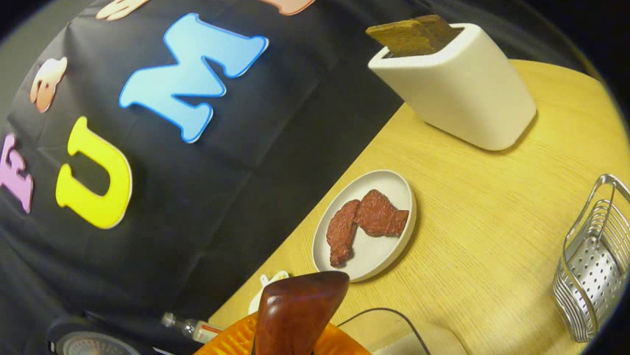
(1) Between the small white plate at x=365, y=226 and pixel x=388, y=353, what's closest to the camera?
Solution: pixel x=388, y=353
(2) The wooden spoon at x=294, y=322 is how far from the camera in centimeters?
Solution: about 6.2 cm
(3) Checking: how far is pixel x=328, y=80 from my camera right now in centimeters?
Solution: about 55.7 cm
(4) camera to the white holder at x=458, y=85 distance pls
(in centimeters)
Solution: about 18.8 cm
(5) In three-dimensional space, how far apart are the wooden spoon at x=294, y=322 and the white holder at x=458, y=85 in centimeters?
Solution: about 25.5 cm
